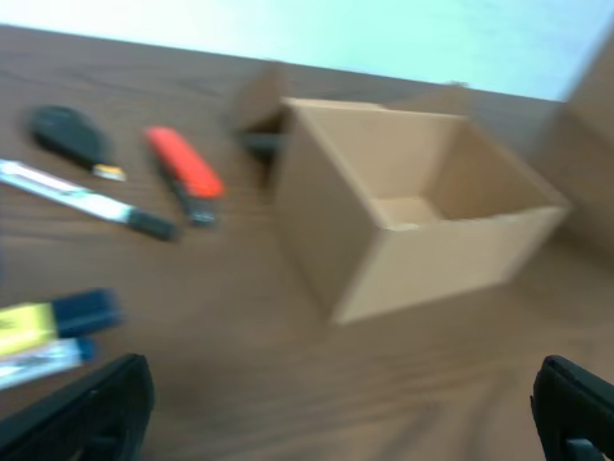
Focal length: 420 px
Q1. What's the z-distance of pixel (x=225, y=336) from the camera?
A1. roughly 27.0 centimetres

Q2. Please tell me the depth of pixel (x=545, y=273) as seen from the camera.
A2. roughly 41.7 centimetres

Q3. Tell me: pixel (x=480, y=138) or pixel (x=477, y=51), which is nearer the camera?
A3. pixel (x=480, y=138)

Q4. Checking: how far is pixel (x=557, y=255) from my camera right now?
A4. roughly 44.9 centimetres

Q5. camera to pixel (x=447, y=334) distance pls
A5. roughly 31.9 centimetres

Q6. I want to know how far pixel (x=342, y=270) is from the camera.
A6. roughly 27.7 centimetres

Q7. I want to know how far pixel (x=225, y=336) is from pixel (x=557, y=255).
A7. roughly 38.2 centimetres

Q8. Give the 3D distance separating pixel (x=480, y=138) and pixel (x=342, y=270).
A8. roughly 20.8 centimetres

